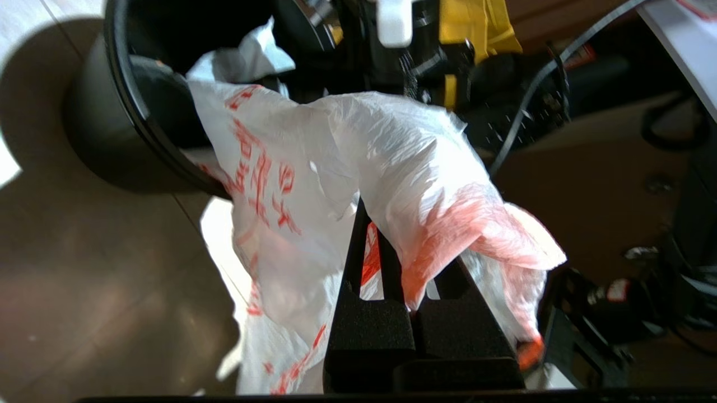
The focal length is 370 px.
what depth is pixel (97,265) at
Answer:
About 0.466 meters.
What's the z-distance of pixel (47,103) from the camera?
Answer:
0.442 meters, roughly.
In three-dimensional space, how far apart are pixel (217,286) and pixel (38,263)?
Answer:
They're about 0.226 meters apart.
